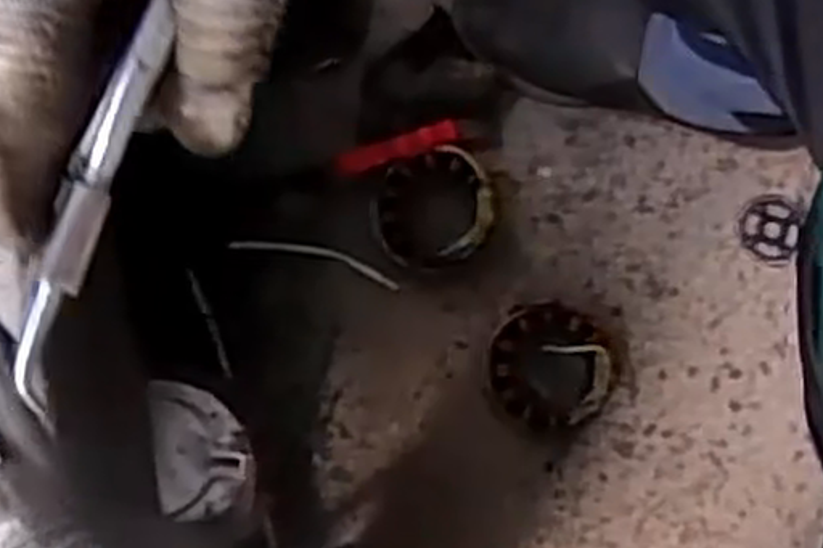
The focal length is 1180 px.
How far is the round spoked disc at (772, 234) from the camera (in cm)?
83.4
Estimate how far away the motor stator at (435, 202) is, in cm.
82.4
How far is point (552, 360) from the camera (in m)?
0.78
